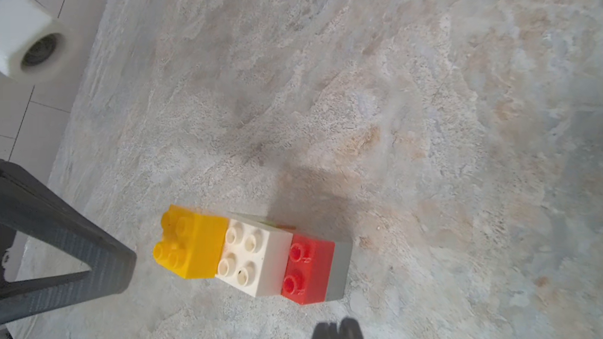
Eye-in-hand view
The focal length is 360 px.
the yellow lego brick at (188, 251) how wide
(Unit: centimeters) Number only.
3.6
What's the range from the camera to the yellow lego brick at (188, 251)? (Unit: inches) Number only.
7.9
